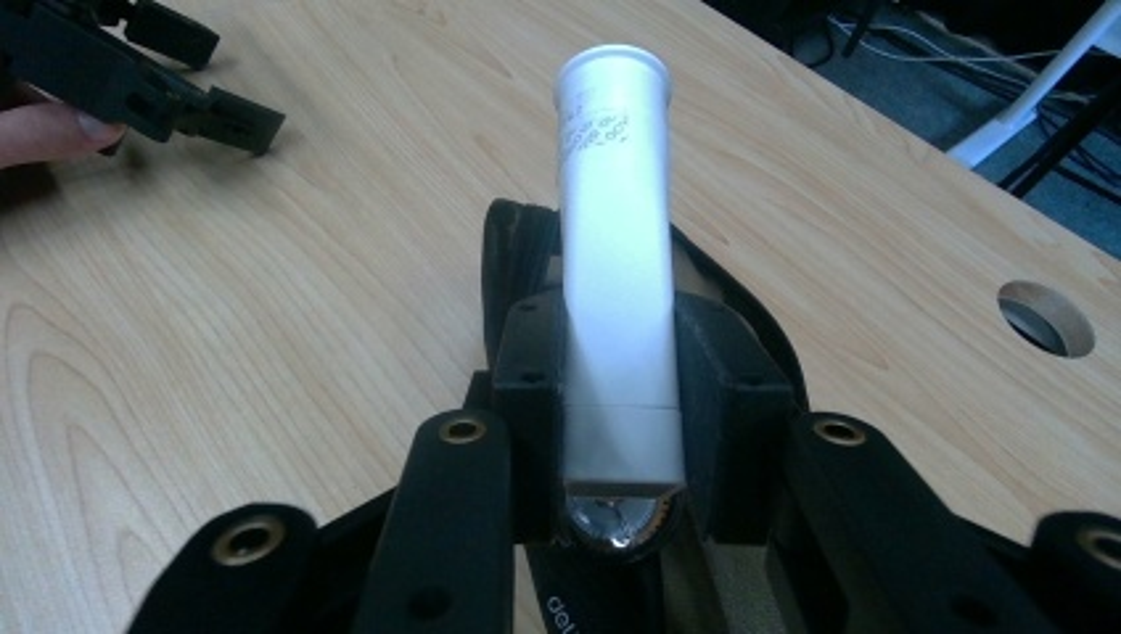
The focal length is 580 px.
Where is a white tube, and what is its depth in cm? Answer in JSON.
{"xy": [612, 262], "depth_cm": 10.1}
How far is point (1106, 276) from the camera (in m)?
0.331
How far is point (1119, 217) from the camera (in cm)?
134.6
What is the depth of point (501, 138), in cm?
33.2
